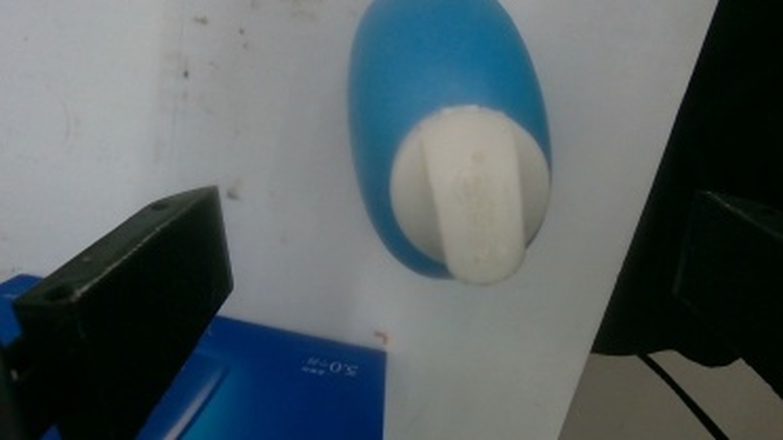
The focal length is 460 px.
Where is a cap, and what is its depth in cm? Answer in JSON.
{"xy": [472, 196], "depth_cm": 8.4}
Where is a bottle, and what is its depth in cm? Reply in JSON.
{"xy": [438, 70], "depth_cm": 10.2}
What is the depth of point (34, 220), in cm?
28.6
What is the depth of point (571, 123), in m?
0.277
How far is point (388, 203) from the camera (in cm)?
10.1
